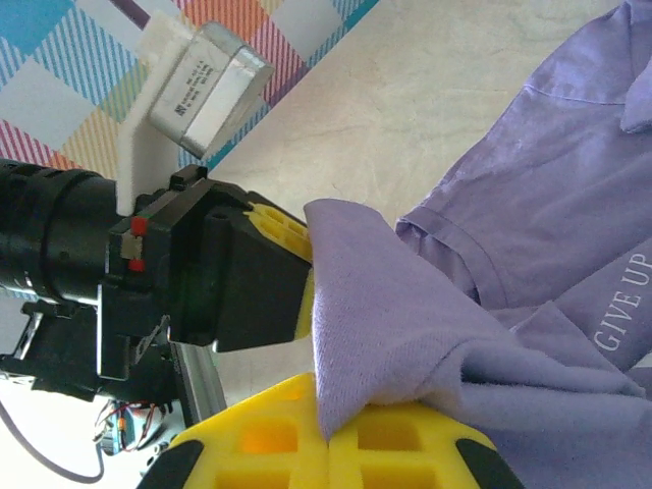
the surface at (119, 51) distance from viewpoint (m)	0.52
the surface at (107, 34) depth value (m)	0.50
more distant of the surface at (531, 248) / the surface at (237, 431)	surface at (531, 248)
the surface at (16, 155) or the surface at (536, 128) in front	surface at (536, 128)
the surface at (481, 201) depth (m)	0.32
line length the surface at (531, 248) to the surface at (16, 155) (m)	0.63
